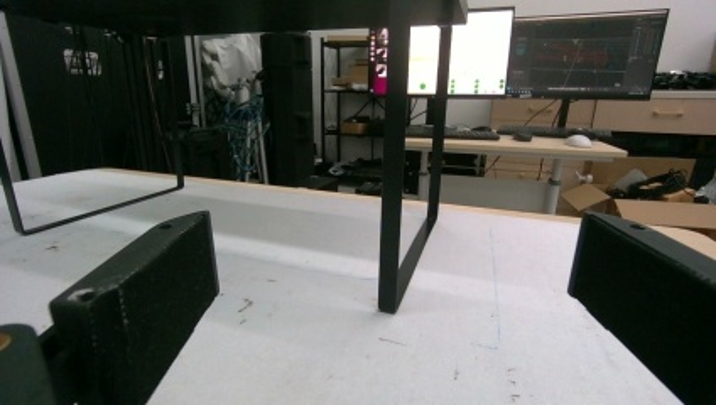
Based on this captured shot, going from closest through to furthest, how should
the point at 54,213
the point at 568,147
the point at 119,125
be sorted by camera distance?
1. the point at 54,213
2. the point at 568,147
3. the point at 119,125

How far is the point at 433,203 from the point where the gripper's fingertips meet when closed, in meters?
0.299

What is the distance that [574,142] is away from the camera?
49.15 inches

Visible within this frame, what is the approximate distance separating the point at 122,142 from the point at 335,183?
116.7 centimetres

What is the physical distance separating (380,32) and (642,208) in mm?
1285

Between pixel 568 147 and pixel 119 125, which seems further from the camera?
pixel 119 125

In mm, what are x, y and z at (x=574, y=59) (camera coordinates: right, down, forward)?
(854, -557, 1432)

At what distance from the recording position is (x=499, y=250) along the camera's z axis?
1.088ft

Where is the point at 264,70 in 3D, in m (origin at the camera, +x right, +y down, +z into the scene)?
(-0.622, -0.876, 2.438)

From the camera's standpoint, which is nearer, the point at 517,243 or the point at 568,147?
the point at 517,243

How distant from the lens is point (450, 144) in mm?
1303

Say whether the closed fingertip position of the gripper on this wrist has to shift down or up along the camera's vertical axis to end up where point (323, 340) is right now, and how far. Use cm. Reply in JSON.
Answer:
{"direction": "down", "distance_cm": 7.3}

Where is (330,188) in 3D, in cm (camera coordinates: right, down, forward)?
(-14.5, -7.0, 193.4)

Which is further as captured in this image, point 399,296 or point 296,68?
point 296,68

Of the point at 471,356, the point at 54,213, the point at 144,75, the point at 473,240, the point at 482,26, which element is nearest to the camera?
the point at 471,356

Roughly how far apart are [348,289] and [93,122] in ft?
6.837

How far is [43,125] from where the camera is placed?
5.416 ft

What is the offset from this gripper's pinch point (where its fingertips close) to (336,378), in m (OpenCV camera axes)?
(-0.019, 0.082, 0.069)

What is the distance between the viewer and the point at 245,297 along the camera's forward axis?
0.250 m

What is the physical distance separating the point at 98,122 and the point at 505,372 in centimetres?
220.6

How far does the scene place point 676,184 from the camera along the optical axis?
1.701 metres

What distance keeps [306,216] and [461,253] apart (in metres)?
0.177

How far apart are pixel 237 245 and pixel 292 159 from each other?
2.274 metres

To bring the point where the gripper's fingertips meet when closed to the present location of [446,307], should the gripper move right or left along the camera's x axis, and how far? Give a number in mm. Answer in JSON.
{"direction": "right", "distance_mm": 50}

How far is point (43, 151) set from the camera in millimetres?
1661

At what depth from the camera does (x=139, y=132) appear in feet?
4.539

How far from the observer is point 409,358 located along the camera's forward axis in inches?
7.73
